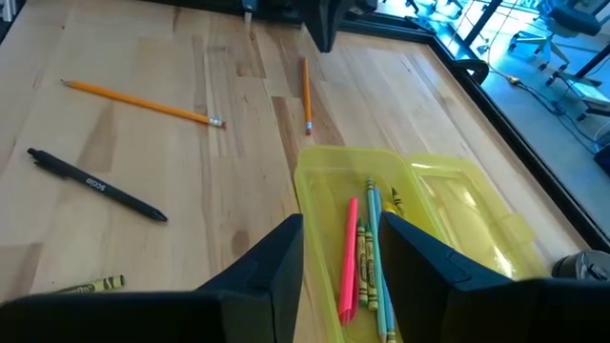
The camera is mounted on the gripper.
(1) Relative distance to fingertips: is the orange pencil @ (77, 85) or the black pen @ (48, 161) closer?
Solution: The black pen.
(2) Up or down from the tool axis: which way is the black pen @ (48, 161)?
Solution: Down.
